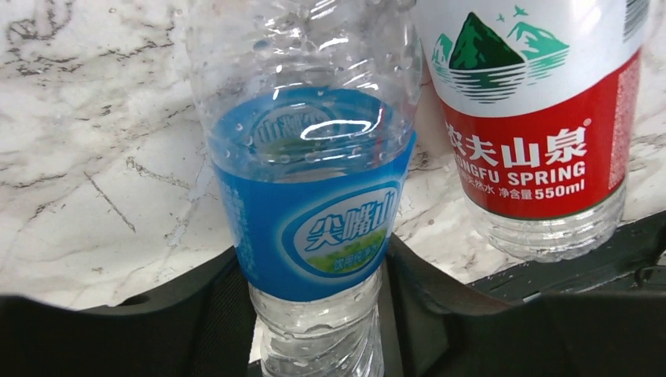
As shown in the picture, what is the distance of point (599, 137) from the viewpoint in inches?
4.14

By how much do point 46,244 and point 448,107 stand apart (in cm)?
16.8

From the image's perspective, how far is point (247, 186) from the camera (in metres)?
0.085

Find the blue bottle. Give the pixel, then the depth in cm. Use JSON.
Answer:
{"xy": [314, 213], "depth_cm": 8.8}

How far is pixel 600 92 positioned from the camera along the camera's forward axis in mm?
95

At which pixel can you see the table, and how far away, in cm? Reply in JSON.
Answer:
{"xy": [94, 157], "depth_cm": 12.7}

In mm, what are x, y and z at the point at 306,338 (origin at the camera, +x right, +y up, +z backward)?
(-10, -49, -115)

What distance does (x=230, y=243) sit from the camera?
0.166 metres

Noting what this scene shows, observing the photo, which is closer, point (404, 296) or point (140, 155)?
point (404, 296)

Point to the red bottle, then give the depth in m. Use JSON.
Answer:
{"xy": [543, 133], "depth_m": 0.103}

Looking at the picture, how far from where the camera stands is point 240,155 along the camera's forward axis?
0.084m

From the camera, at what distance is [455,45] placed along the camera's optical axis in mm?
94

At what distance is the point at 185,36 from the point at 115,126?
42mm

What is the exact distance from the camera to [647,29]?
0.169 m

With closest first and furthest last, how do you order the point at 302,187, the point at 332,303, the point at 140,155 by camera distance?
the point at 302,187
the point at 332,303
the point at 140,155

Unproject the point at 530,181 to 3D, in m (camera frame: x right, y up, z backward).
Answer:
(0.067, 0.004, -0.117)

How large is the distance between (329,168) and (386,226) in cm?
2.8

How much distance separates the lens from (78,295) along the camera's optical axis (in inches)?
6.20

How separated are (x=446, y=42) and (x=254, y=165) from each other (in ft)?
0.209

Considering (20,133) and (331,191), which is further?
(20,133)
